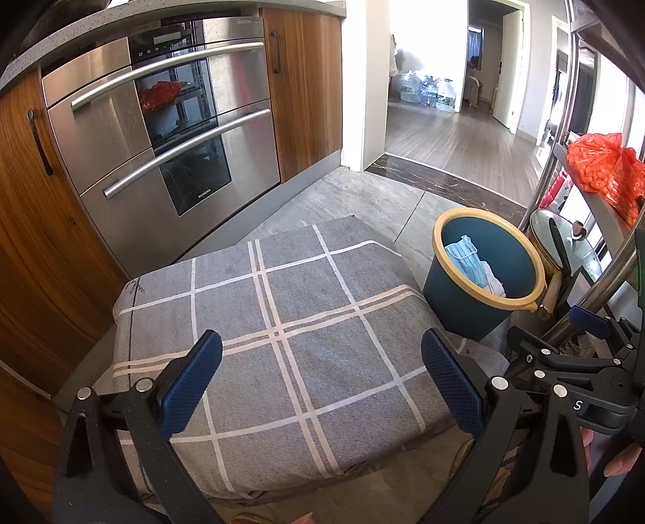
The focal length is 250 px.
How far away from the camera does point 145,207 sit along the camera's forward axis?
0.465 meters

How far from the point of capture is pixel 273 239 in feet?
1.522

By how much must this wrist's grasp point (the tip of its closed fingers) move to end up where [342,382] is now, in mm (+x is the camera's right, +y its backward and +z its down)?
(28, -154, 113)

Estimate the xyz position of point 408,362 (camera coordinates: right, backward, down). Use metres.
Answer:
(0.116, -0.294, 0.129)

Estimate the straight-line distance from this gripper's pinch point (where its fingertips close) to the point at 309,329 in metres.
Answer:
0.215

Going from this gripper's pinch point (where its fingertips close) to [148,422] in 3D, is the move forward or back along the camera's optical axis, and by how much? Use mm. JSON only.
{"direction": "back", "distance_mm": 83}

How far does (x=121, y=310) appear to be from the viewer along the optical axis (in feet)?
1.167

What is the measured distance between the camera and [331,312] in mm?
354

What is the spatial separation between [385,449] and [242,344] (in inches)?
9.30

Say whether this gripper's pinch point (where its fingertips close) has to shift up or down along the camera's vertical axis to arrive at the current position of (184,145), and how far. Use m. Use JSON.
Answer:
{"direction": "up", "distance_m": 0.299}

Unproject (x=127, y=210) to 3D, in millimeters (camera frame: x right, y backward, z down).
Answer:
(-431, -423, -122)

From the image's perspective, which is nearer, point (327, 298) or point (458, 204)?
point (327, 298)

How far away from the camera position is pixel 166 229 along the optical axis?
0.546 m

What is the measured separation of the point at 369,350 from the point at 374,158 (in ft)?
3.700

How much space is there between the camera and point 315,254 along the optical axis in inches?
17.04

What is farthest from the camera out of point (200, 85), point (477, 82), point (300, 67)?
point (477, 82)

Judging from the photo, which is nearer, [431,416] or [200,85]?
[431,416]

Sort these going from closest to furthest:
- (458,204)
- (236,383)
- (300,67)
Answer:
(236,383), (300,67), (458,204)

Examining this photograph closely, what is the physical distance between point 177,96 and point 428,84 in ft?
10.664

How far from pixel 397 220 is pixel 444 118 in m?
2.163

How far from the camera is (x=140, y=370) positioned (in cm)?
28.3

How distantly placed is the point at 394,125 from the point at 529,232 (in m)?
1.597

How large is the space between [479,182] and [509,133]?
2.248 m

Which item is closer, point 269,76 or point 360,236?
point 360,236

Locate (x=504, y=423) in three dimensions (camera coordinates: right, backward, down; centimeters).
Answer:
(5.3, -4.5, 4.6)

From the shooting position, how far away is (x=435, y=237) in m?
0.409

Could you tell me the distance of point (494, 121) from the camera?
98.04 inches
